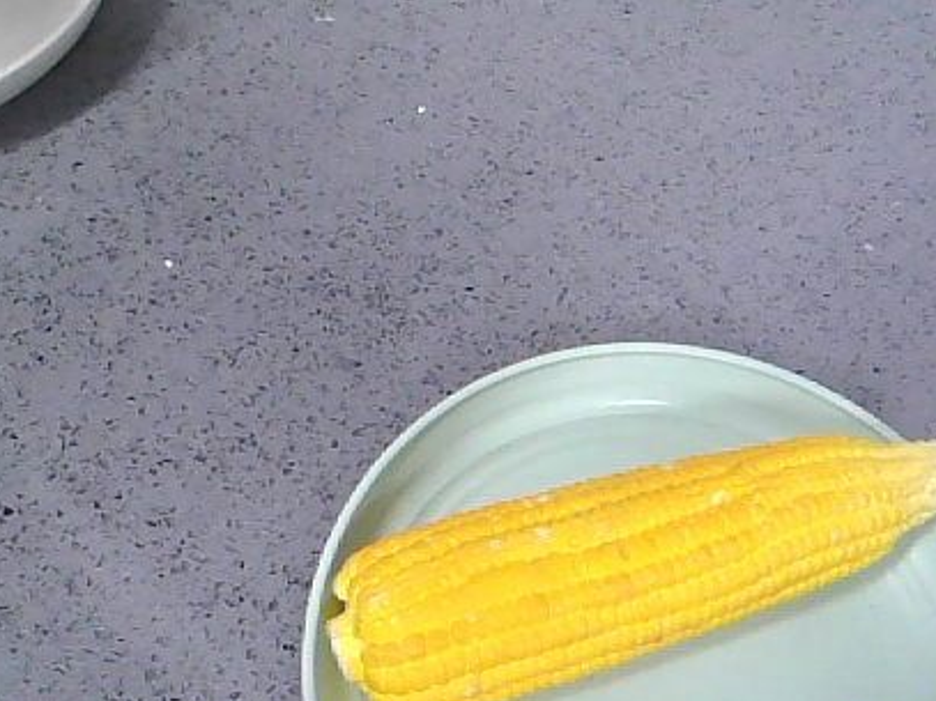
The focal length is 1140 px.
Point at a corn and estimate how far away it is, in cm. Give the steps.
Location: (500, 603)
Opposite edges: (628, 471), (682, 639)
Apparent span = sqrt((682 - 628)^2 + (639 - 471)^2) = 176 px
Actual span: about 4.6 cm
Distance = focal length * actual span / apparent span = 1140 * 4.6 / 176 = 29.8 cm
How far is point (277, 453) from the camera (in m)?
0.341
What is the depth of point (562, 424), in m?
0.338
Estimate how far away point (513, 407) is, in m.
0.332
